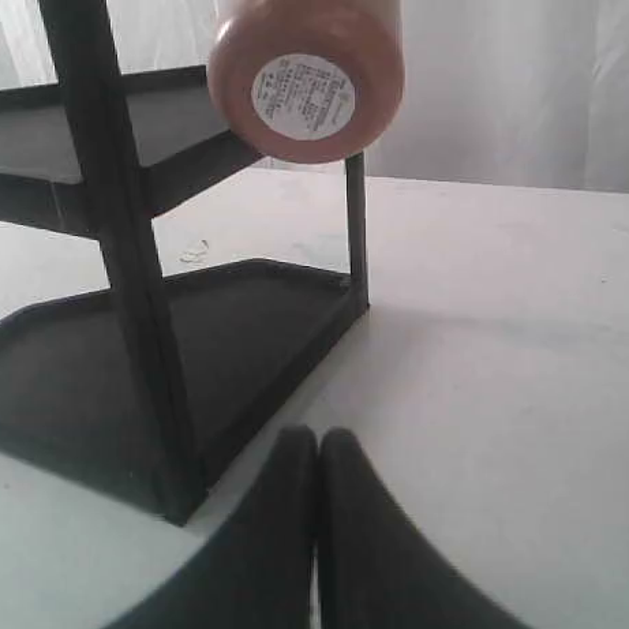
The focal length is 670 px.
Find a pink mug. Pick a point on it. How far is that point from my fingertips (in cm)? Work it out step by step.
Where the fingertips would meet: pixel (313, 478), depth ≈ 12.0 cm
Pink mug: pixel (306, 77), depth ≈ 28.1 cm
Ahead = object depth - fingertip depth = 28.1 - 12.0 = 16.1 cm
Right of the fingertips ≈ -0.4 cm
Down from the fingertips ≈ -12.5 cm
Distance = √(ahead² + right² + down²) = √(16.1² + (-0.4)² + (-12.5)²) = 20.4 cm
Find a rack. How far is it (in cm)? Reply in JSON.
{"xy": [112, 273], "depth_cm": 28.0}
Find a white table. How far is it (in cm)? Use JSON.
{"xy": [565, 355], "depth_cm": 45.4}
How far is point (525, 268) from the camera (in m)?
0.571
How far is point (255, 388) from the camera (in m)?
0.406
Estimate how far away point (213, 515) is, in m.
0.350
